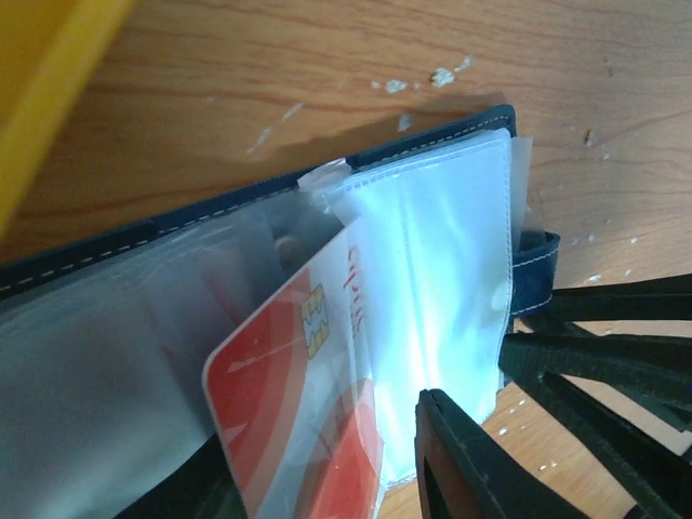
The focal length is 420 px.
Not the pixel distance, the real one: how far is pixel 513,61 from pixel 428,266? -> roughly 6.5 centimeters
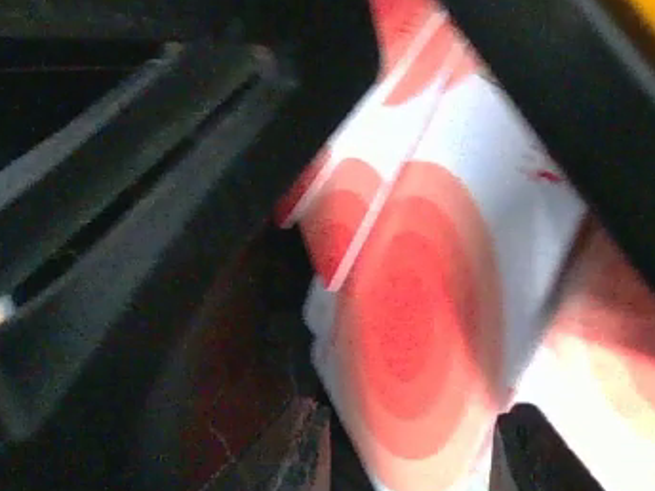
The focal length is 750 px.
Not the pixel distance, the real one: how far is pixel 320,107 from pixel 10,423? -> roughly 4.7 centimeters
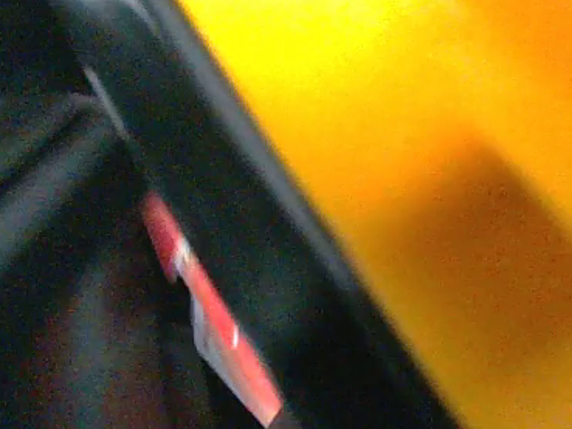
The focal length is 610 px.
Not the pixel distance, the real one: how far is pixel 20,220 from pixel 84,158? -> roughly 0.9 centimeters
